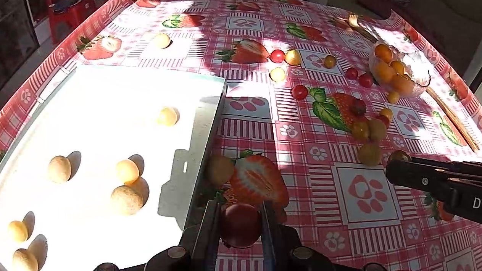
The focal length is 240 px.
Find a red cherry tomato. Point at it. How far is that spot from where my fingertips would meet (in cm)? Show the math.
Where the fingertips would meet: pixel (239, 208), depth: about 13.1 cm
Red cherry tomato: pixel (239, 226), depth: about 10.8 cm
Forward = object depth - fingertip depth = 10.8 - 13.1 = -2.3 cm
Right of the fingertips: about 0.0 cm
Down from the fingertips: about 0.3 cm
Total distance = sqrt(forward^2 + right^2 + down^2) = sqrt((-2.3)^2 + 0.0^2 + 0.3^2) = 2.3 cm
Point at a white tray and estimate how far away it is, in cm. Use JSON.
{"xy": [92, 99], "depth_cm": 25.0}
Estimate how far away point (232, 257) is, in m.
0.164
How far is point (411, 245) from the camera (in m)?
0.173
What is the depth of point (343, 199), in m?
0.203
